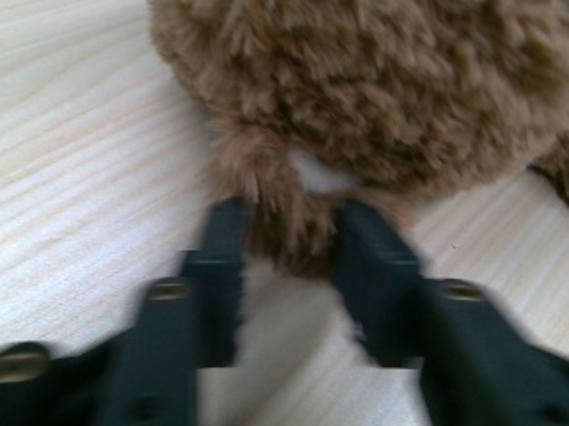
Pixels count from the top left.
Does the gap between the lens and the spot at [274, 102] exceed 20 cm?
no
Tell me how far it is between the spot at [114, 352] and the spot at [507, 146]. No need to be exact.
9 cm
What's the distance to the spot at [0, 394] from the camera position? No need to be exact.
Close to 5 cm.
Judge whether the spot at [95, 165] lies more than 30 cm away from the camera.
no
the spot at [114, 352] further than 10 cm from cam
no
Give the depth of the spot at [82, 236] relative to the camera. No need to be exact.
Somewhere near 11 cm.
